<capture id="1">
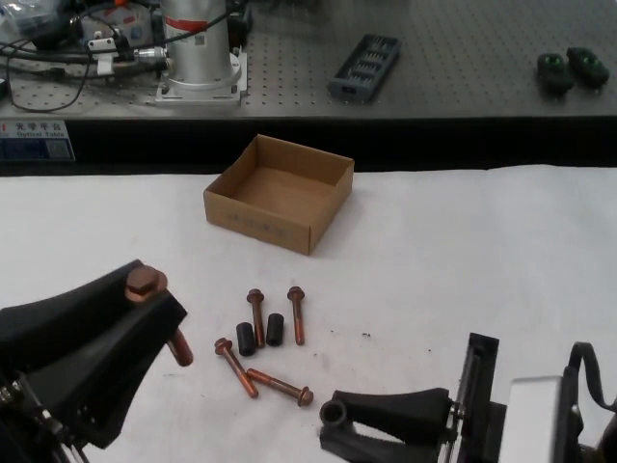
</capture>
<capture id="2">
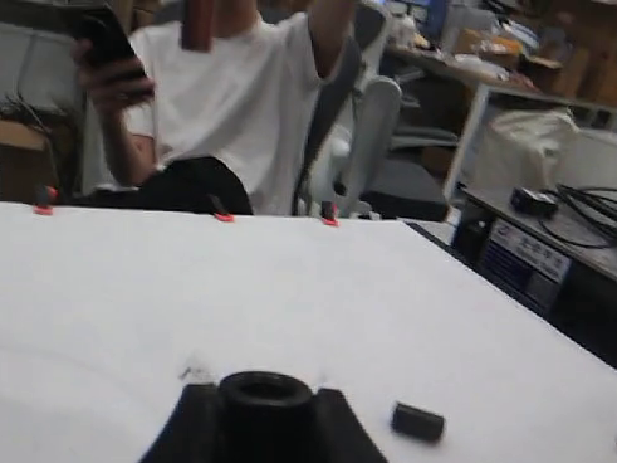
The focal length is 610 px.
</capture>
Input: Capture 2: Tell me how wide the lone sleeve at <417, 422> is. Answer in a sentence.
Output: The lone sleeve at <417, 422> is approximately 21 mm in width.
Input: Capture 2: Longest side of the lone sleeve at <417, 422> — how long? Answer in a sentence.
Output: The object referred to as the lone sleeve at <417, 422> is roughly 37 mm long.
